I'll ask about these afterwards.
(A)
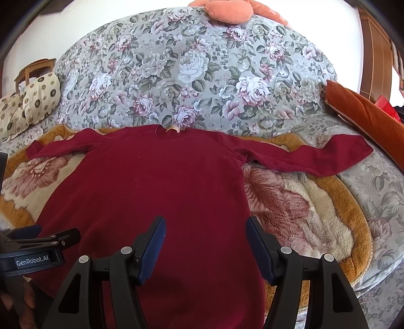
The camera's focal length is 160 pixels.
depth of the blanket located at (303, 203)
229 millimeters

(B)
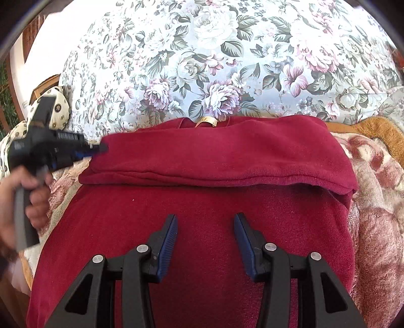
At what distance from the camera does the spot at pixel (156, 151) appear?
188 millimeters

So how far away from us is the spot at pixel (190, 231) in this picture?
117 millimeters

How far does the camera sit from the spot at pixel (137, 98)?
339 millimeters

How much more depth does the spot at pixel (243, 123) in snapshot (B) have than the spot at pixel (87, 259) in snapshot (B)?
85 millimeters

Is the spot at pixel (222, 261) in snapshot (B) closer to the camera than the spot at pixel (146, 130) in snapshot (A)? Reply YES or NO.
YES

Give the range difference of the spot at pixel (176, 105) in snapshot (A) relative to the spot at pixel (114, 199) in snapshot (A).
267 millimeters

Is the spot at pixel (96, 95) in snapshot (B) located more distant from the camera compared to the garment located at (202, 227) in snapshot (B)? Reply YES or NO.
YES

